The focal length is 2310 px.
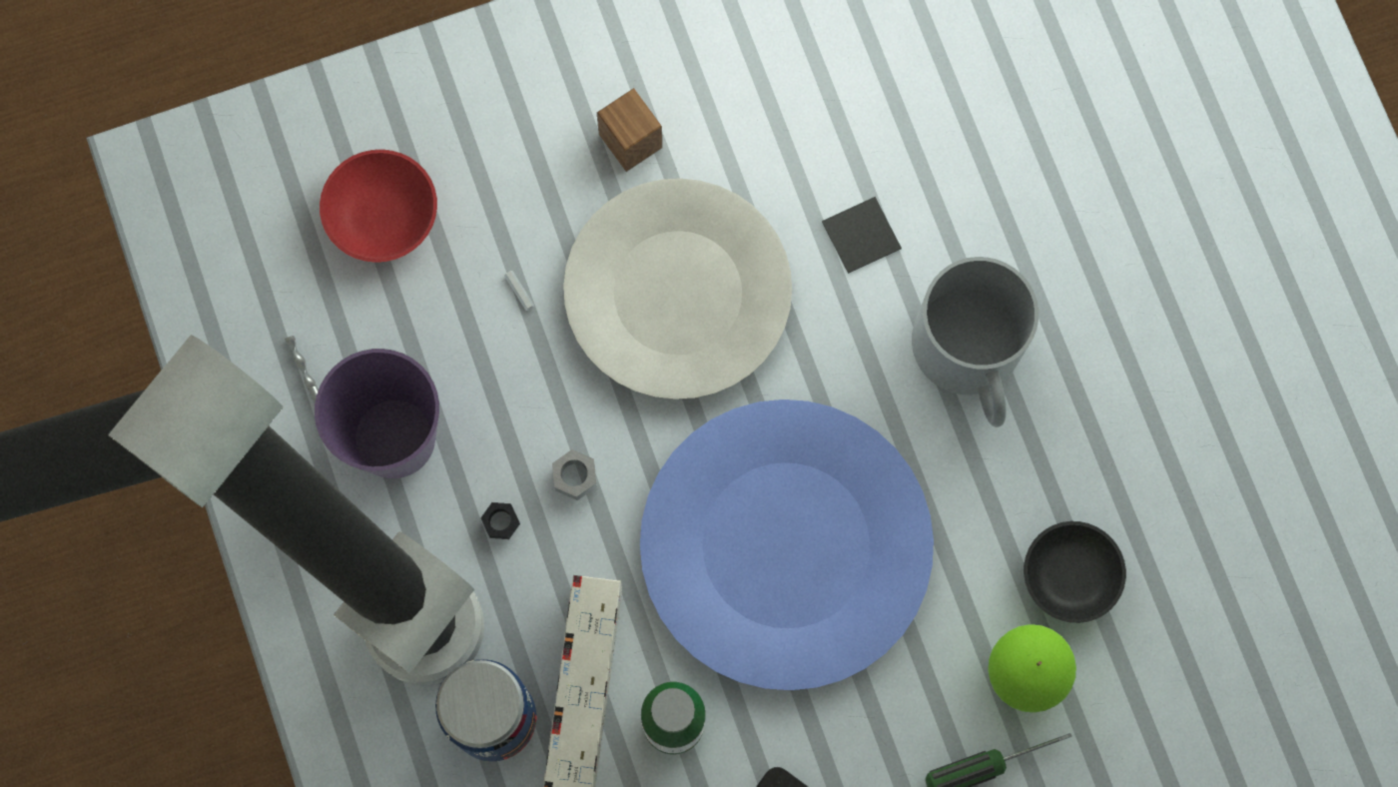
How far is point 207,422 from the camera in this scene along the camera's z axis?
4.241 feet

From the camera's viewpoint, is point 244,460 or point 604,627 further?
point 604,627

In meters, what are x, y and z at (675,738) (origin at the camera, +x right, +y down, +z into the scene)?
(-0.017, 0.245, 1.644)

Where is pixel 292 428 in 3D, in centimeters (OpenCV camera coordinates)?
(-31.4, 2.7, 178.5)

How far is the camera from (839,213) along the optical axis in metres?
1.824

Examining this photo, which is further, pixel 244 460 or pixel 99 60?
pixel 99 60

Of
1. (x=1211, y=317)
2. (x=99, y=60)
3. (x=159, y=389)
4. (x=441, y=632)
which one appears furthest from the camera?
(x=99, y=60)

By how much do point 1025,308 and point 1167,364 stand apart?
0.133 m

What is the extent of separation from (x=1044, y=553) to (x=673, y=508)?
28.4 cm

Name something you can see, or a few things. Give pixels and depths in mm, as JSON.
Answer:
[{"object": "nut", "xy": [569, 460], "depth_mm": 1765}, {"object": "block", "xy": [629, 129], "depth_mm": 1784}]

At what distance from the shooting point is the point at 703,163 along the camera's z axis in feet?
6.020

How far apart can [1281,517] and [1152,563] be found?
0.350 ft

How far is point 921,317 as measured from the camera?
68.15 inches

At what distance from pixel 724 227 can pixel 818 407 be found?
0.163 meters

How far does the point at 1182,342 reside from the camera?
5.923 feet

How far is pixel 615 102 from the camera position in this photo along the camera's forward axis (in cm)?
178.9

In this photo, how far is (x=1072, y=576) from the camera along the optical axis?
1.760 m

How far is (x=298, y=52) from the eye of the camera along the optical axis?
265.1 centimetres
